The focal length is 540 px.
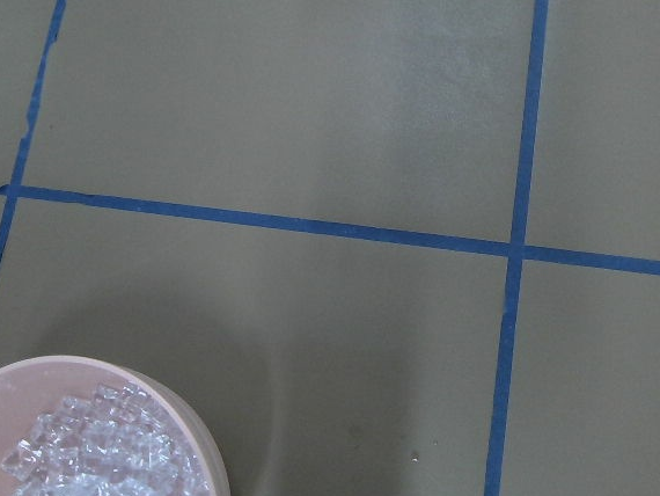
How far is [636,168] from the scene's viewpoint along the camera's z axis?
1.239ft

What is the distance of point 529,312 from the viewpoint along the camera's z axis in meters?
0.374

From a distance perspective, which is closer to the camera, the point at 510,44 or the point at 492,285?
the point at 492,285

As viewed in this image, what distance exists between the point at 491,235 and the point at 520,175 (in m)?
0.050

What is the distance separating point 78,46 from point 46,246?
173 mm

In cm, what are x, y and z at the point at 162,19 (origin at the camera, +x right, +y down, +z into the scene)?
(-14.2, -19.4, 45.5)

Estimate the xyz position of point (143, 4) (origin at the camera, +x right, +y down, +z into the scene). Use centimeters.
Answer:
(-16.0, -20.9, 46.0)

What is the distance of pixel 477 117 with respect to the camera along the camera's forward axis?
0.401m

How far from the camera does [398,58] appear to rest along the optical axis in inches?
16.44

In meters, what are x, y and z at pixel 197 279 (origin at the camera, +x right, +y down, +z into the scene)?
(-0.102, 0.024, 0.415)

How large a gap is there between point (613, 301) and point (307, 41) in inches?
11.96

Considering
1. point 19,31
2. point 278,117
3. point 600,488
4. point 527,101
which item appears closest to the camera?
point 600,488

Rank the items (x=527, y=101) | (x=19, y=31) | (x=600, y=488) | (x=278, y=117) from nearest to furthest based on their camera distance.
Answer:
(x=600, y=488) < (x=527, y=101) < (x=278, y=117) < (x=19, y=31)

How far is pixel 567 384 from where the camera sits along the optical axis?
36.3cm

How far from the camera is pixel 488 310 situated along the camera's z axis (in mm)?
378

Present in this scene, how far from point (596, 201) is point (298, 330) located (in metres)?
0.236

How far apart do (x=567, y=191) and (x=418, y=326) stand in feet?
0.478

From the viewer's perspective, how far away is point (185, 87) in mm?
442

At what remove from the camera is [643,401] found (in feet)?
1.161

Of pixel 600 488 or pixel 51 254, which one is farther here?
pixel 51 254

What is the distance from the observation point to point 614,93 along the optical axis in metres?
0.388

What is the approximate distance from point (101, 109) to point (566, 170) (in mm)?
374

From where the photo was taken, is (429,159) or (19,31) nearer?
(429,159)
